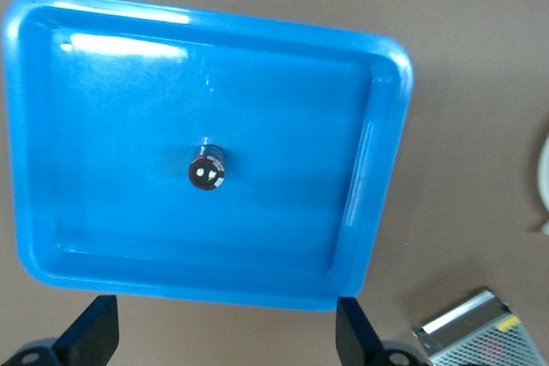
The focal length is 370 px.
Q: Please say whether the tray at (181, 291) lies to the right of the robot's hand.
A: No
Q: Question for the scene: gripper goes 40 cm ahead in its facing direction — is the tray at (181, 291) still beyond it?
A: No
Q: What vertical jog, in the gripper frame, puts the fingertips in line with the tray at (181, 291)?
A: 6.7 cm down
